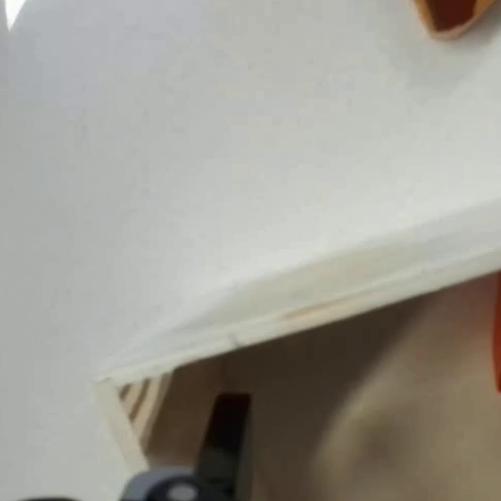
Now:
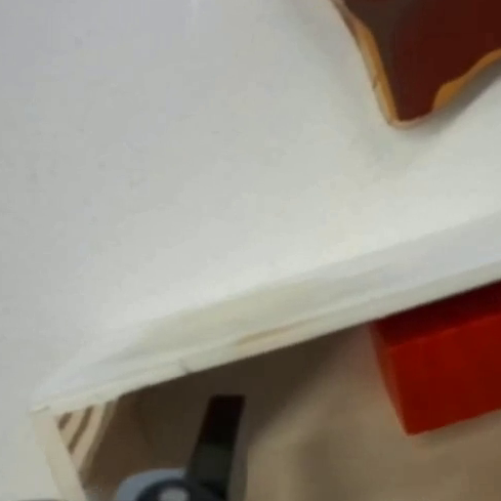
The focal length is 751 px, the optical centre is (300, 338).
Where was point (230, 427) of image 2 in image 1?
on the gripper
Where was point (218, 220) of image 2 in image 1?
[262, 158]
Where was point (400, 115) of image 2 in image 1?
[438, 24]
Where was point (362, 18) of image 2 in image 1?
out of view
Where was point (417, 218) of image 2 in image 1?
[472, 138]
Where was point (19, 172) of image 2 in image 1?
[70, 127]
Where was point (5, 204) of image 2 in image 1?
[61, 159]
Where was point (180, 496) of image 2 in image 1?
on the gripper
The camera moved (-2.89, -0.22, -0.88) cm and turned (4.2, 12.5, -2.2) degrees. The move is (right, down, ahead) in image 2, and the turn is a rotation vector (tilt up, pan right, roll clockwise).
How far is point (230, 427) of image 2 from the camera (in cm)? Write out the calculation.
In image 1: it moves with the camera, so can't triangulate
Estimated depth ≈ 14.0 cm
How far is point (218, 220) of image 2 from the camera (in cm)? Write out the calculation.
In image 1: (262, 158)
Lens distortion: small
Without the rotation = (262, 158) rotated by (-4.2, -12.5, 2.2) degrees = (101, 206)
Parallax in x = 101 - 218 = -117 px
Pixels from centre = 101 - 300 = -199 px
Depth = (focal length * move right - pixels from centre * move ahead) / parallax = (751 * (-2.89) - (-199) * (-0.88)) / (-117) = (-2170.39 - 175.12) / (-117) = -2345.51 / (-117) = 20.0 cm
